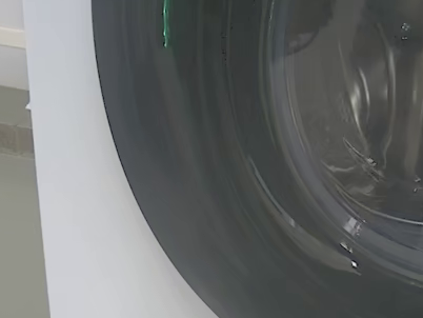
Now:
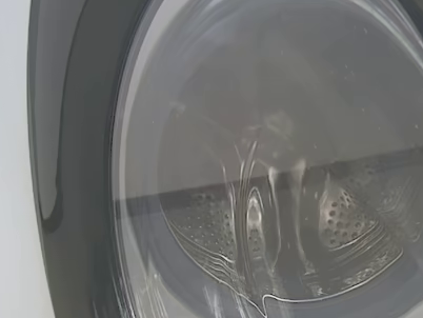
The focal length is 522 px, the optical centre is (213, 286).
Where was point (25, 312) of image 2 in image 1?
[81, 210]
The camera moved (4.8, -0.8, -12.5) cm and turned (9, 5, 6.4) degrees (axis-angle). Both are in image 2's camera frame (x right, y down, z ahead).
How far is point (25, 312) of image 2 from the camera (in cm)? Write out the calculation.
Same point in image 1: (81, 210)
Lens distortion: small
Without the rotation = (81, 210) rotated by (-9, -5, -6.4) degrees = (29, 309)
Parallax in x = 29 - 25 = 4 px, too small to triangulate
Estimated depth ≈ 49.9 cm
